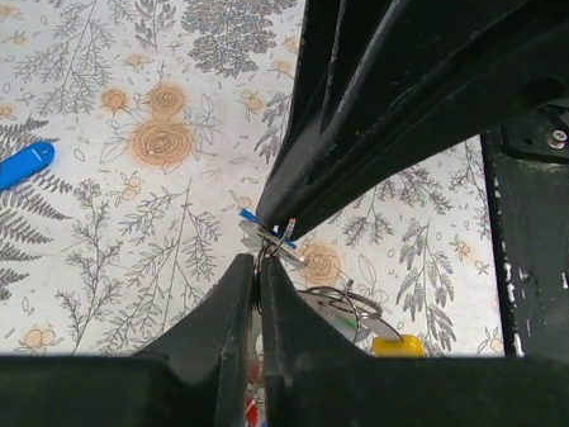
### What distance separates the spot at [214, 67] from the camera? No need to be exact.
391 mm.

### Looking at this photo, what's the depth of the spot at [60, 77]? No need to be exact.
371 mm.

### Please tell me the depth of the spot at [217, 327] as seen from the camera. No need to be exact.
90 mm.

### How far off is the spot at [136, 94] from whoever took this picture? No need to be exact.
369 mm.

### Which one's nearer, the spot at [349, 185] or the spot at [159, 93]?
The spot at [349, 185].

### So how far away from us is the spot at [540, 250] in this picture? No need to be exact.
331 mm.

